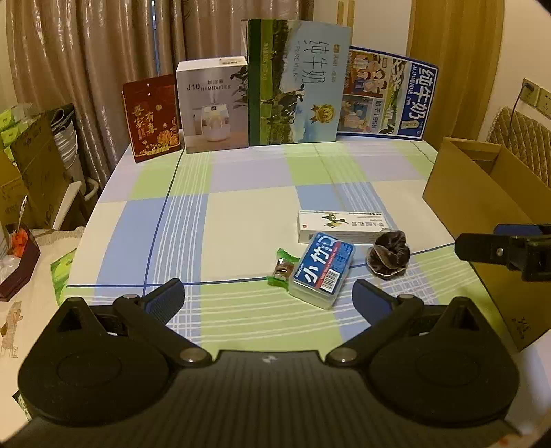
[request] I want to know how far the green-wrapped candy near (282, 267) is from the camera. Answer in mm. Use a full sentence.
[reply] The depth of the green-wrapped candy near (282, 267) is 298 millimetres.
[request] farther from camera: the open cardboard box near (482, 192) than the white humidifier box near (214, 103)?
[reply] nope
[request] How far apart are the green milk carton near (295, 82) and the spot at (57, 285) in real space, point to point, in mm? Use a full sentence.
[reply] The vector from the green milk carton near (295, 82) to the spot at (57, 285) has a length of 705 millimetres.
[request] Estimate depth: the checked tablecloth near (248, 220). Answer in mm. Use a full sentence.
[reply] In this image, the depth of the checked tablecloth near (248, 220) is roughly 374 millimetres.
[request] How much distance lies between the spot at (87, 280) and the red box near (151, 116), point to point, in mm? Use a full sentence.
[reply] Measured in 3D, the distance from the spot at (87, 280) to the red box near (151, 116) is 328 millimetres.
